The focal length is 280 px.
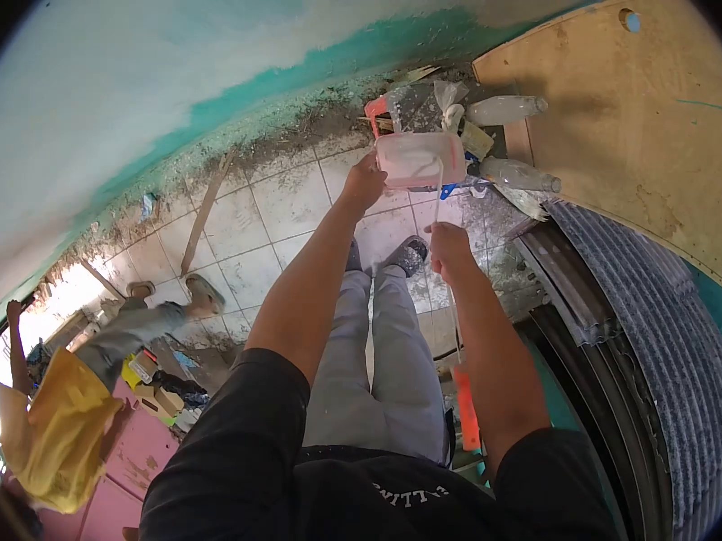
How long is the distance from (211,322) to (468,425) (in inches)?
53.29

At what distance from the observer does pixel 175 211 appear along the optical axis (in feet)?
3.527

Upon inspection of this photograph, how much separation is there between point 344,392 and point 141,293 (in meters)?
1.350

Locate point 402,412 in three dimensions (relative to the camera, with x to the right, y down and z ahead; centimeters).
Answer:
(8.8, 30.6, 53.8)

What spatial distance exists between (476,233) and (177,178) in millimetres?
1369

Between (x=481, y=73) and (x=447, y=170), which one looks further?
(x=481, y=73)

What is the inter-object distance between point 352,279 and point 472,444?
2.694 feet

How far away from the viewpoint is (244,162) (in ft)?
3.299

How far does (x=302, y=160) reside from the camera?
1.009 m

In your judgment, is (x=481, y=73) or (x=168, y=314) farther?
(x=168, y=314)

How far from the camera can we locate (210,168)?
101.1 cm

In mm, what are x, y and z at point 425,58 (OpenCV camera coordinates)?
(222, -746, 746)

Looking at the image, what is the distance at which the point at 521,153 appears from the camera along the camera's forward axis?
775mm

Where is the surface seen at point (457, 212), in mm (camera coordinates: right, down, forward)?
(395, -241, 1083)

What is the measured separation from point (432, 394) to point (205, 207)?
1143 millimetres

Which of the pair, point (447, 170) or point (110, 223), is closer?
point (447, 170)

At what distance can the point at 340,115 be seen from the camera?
93.4cm

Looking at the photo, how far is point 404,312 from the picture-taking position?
905 millimetres

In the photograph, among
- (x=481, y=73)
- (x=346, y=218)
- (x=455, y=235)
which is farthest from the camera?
(x=481, y=73)

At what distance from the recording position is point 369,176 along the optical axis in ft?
1.424

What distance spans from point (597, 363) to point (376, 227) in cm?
103.7

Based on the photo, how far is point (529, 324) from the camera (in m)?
1.585

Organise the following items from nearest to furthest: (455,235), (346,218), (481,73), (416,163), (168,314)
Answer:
(346,218) → (455,235) → (416,163) → (481,73) → (168,314)
